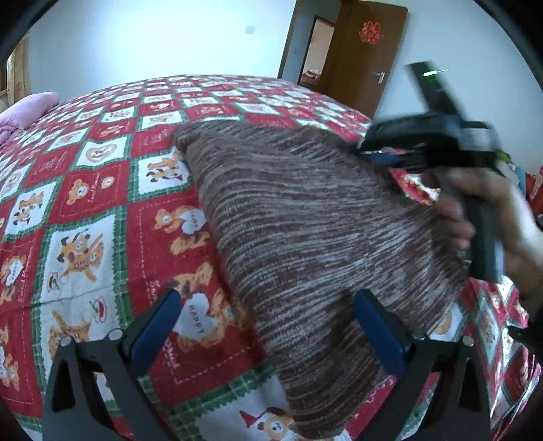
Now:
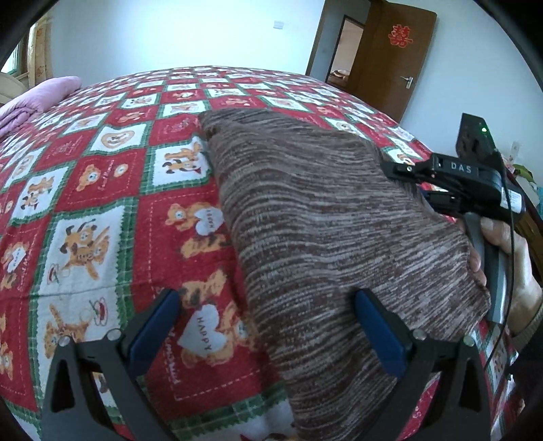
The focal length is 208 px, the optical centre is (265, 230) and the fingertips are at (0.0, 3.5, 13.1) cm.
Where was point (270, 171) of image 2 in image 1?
[238, 170]
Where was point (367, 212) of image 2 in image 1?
[334, 200]
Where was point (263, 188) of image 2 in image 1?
[231, 186]
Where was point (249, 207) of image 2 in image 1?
[220, 203]
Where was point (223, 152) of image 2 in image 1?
[197, 160]
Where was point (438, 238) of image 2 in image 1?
[407, 219]
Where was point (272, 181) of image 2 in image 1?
[239, 179]
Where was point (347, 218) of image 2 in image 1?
[317, 204]
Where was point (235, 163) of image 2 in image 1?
[208, 168]
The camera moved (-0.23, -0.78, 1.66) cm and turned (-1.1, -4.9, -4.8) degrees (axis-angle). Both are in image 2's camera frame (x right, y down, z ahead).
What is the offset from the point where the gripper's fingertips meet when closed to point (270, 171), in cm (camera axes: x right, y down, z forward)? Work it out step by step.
In image 1: (238, 170)
Lens distortion: small
Without the rotation = (238, 170) rotated by (1.1, 4.9, 4.8) degrees = (261, 165)
Shift in x = 261 − 270 = -9 px, too small to triangulate
Depth by eye ≈ 13.1 cm
Right of the camera = (x − centre x) × depth / focal length = (270 − 265) × 13.1 / 208 = 0.3 cm
Down from the camera = (y − centre y) × depth / focal length = (171 − 230) × 13.1 / 208 = -3.7 cm
From the fingertips = (right, down, depth) − fingertips = (0.3, -3.7, 13.1) − (0.0, 3.5, 13.1) = (0.3, -7.2, 0.0) cm
Between the fingers? no
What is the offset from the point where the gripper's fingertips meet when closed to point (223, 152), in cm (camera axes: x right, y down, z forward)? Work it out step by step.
In image 1: (197, 160)
Lens distortion: small
Without the rotation = (197, 160) rotated by (1.1, 4.9, 4.8) degrees = (222, 153)
Shift in x = 222 − 223 = -1 px, too small to triangulate
Depth by eye ≈ 14.5 cm
Right of the camera ≈ -3.1 cm
Down from the camera ≈ -5.8 cm
From the fingertips = (right, down, depth) − fingertips = (-3.1, -5.8, 14.5) − (0.0, 3.5, 13.1) = (-3.1, -9.3, 1.4) cm
Between the fingers? no
